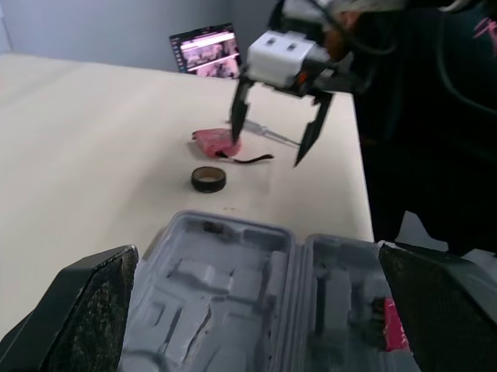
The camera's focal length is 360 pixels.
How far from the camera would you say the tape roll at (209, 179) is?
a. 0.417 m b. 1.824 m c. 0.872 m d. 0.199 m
a
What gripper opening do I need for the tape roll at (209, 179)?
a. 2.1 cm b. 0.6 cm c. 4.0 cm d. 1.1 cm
c
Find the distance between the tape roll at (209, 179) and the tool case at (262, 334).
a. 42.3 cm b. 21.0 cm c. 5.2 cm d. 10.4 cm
b
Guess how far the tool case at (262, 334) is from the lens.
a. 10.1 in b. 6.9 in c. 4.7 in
a
